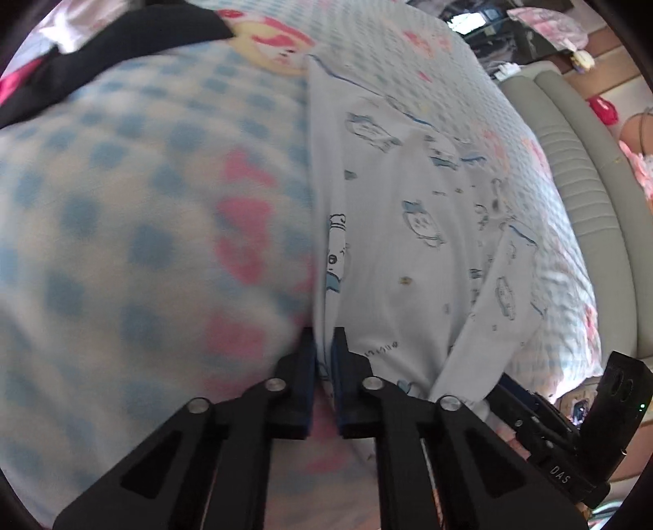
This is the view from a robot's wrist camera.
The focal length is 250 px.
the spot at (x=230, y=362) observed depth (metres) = 0.082
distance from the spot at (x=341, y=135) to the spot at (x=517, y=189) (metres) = 0.535
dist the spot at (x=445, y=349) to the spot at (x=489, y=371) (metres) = 0.048
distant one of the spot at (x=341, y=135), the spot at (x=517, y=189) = spot at (x=517, y=189)
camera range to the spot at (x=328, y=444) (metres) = 0.092
